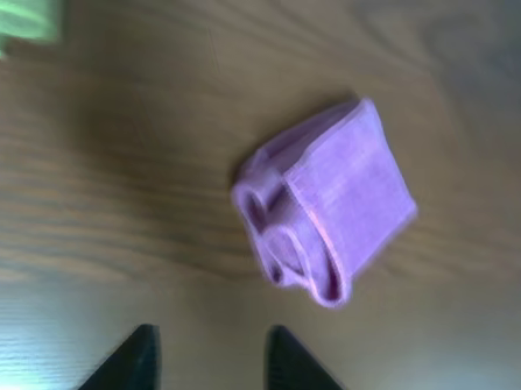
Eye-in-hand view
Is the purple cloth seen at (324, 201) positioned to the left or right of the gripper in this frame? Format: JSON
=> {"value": "right"}
